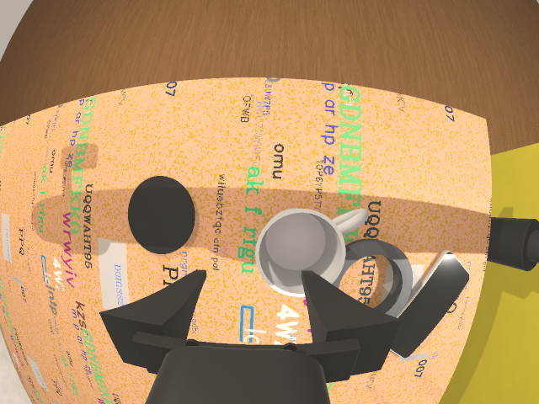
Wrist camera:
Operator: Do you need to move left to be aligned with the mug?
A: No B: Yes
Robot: A
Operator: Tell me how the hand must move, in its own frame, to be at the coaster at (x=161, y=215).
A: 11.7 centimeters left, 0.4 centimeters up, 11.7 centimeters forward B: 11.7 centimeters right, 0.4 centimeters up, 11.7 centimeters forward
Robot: A
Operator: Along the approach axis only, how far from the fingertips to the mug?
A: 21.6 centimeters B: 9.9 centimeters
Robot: B
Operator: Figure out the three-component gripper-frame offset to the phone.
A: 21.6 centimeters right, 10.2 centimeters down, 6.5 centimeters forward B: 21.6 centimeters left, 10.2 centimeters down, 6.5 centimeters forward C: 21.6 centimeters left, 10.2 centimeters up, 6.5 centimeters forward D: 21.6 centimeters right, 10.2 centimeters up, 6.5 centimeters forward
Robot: A
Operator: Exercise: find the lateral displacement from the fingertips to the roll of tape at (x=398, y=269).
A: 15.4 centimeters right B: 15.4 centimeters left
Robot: A
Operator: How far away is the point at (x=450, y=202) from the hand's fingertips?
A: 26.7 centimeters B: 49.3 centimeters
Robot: A
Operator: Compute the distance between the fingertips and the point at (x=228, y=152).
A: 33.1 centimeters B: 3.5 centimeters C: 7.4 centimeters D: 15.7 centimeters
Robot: D
